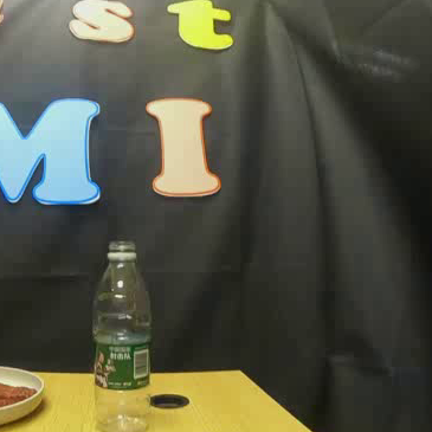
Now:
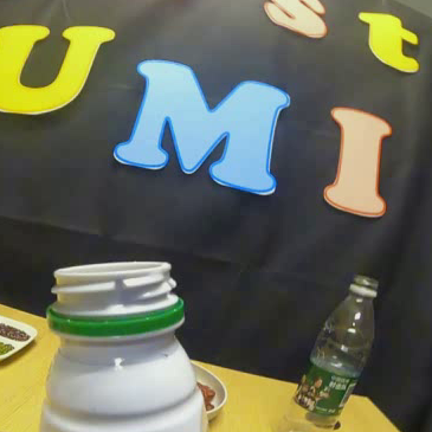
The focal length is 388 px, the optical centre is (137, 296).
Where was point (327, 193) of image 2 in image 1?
[155, 185]
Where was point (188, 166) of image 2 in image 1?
[13, 195]
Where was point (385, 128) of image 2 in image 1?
[204, 108]
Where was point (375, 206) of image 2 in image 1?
[208, 184]
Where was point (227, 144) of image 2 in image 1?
[45, 165]
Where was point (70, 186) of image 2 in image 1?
out of view
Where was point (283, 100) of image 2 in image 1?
[93, 108]
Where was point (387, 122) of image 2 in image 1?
[205, 101]
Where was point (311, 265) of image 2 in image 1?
[158, 258]
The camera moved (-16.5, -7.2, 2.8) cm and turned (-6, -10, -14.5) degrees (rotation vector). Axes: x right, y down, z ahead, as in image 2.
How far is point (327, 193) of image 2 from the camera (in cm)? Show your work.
Same point in image 1: (155, 185)
Lens distortion: too large to triangulate
Depth by eye: about 76.1 cm
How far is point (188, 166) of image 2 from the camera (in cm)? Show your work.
Same point in image 1: (13, 195)
Lens distortion: too large to triangulate
Depth by eye: about 78.9 cm
